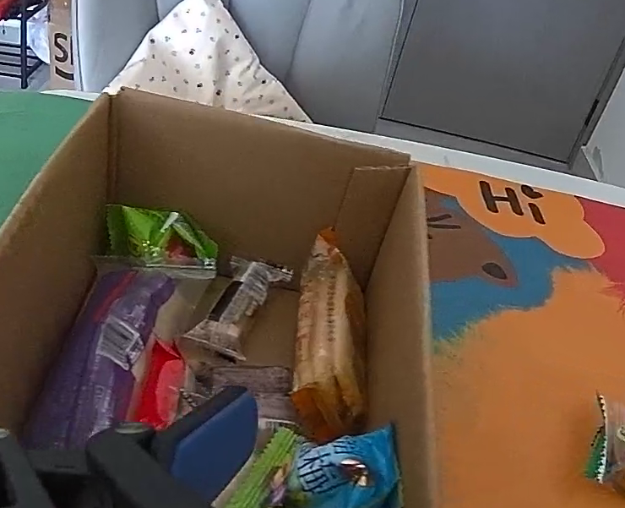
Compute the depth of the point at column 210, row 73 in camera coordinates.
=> 75.4cm
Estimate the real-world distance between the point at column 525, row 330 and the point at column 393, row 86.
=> 163.7cm
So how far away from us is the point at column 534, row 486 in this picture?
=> 26.7cm
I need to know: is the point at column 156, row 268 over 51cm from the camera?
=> No
